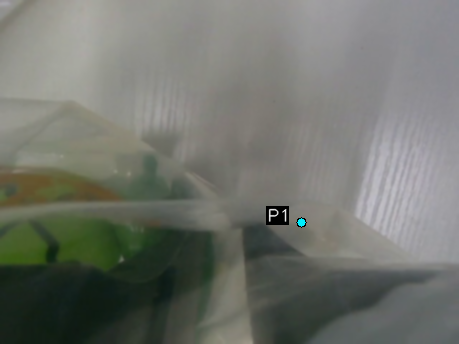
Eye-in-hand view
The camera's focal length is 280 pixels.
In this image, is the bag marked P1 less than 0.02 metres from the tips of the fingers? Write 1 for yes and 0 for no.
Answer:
0
